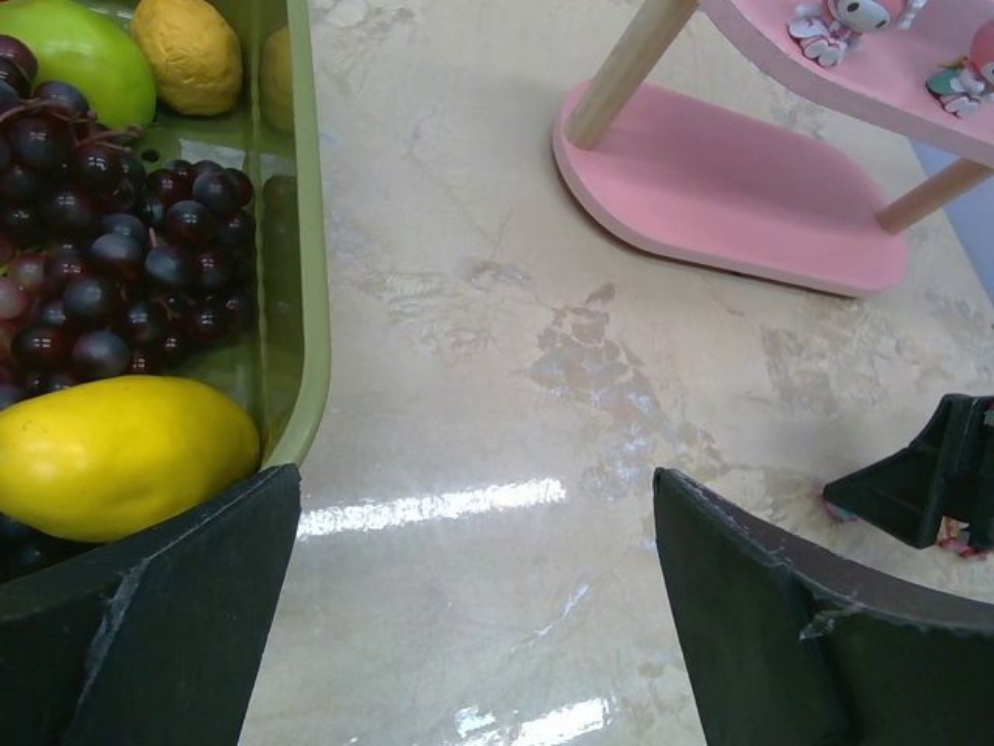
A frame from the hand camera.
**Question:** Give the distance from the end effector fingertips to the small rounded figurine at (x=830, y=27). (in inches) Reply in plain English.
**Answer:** Straight-line range from the fingertips to the small rounded figurine at (x=830, y=27): 13.3 inches.

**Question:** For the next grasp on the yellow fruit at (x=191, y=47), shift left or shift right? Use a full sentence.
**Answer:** The side of the gripper that the yellow fruit at (x=191, y=47) is on is the left.

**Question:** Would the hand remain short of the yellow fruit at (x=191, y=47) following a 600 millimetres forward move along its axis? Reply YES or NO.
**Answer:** NO.

